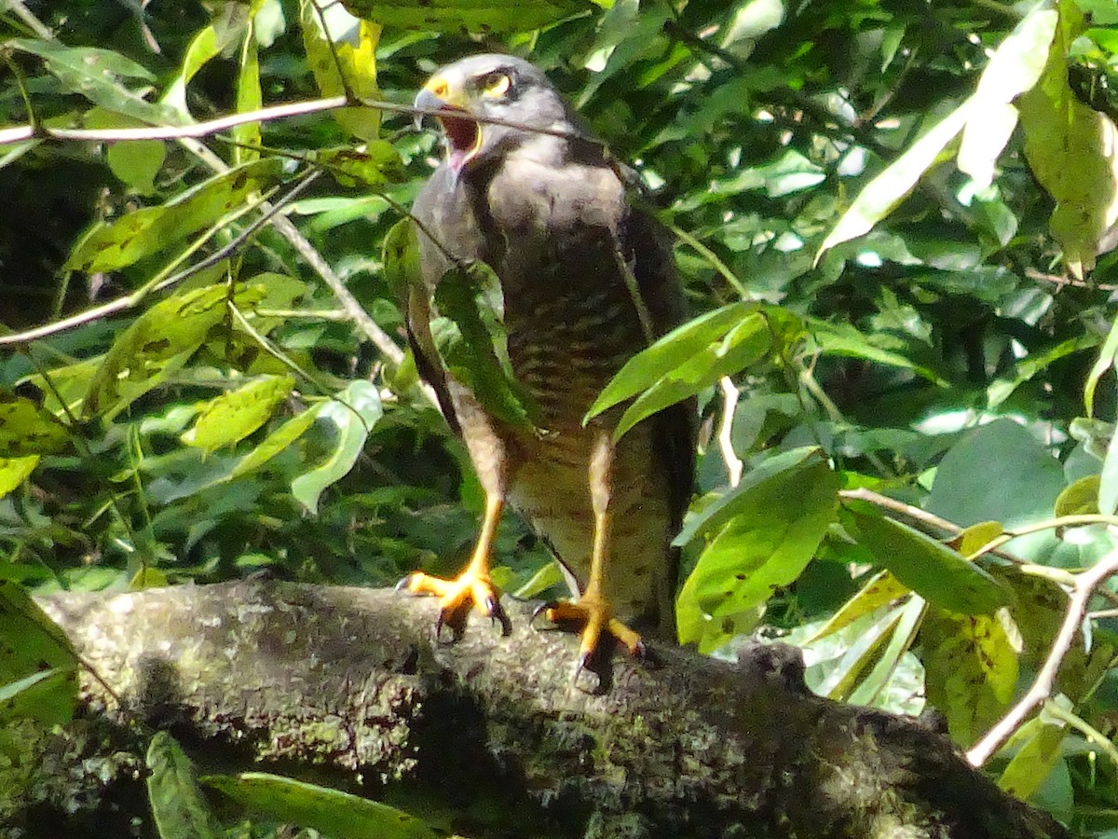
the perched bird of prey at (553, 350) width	15.7 cm
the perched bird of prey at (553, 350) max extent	36.7 cm
